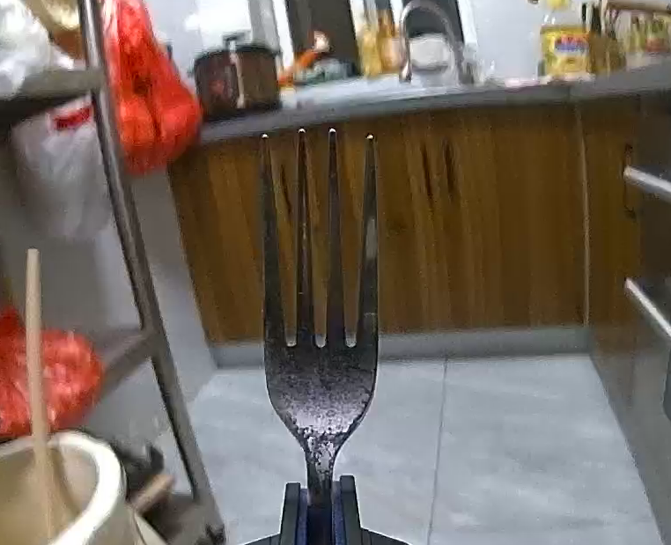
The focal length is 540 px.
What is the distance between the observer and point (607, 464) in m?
1.012

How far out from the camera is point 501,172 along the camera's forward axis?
1.428 meters

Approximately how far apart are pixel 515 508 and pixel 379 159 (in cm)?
96.6

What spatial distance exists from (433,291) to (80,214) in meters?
0.982

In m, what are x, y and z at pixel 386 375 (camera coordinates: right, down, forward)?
(0.151, 0.304, 1.588)

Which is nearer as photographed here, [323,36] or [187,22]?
[187,22]

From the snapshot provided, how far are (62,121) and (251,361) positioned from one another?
3.549 feet

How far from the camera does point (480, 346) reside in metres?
1.578

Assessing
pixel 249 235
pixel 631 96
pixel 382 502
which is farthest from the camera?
pixel 249 235

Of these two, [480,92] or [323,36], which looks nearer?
[480,92]

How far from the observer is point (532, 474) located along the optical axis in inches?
40.81

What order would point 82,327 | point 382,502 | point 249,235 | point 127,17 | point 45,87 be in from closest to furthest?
point 45,87 < point 382,502 < point 82,327 < point 127,17 < point 249,235

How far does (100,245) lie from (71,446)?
1229mm

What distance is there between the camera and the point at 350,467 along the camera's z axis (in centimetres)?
116.6

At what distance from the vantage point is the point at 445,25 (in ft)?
5.946

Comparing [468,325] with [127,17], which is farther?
[468,325]

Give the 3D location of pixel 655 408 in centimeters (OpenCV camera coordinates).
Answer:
(60.3, 23.1, 86.7)

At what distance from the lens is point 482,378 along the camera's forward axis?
147.2cm

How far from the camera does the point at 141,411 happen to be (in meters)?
1.280

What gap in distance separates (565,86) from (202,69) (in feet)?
3.558

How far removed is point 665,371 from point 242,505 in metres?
0.895

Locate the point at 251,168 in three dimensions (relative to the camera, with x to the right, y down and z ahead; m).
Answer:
(-0.243, -0.309, 1.566)

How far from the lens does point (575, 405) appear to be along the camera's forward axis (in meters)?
1.257
